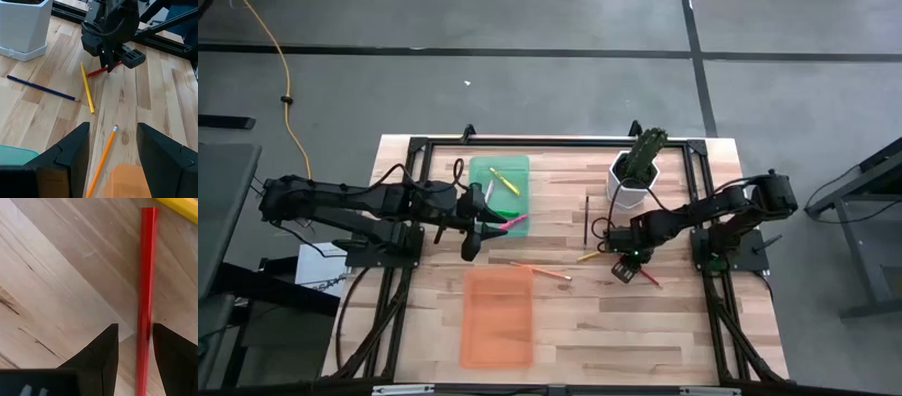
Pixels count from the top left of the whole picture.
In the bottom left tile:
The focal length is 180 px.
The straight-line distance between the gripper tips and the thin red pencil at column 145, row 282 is 3.1 cm.
